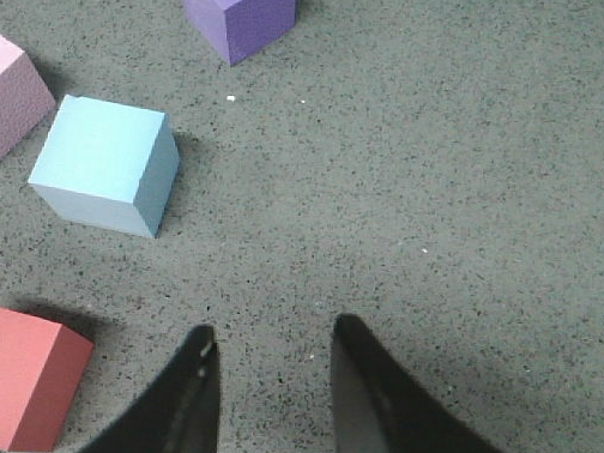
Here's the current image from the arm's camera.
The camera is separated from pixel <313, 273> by 37.3 centimetres.
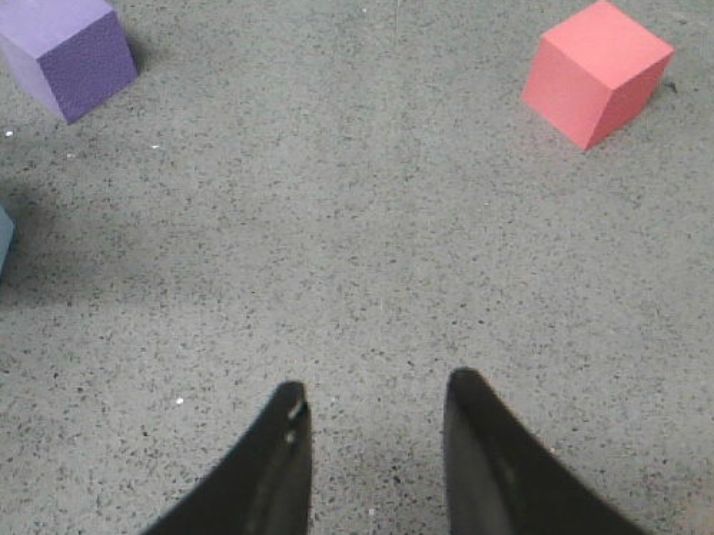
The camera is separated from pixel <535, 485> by 8.1 centimetres.
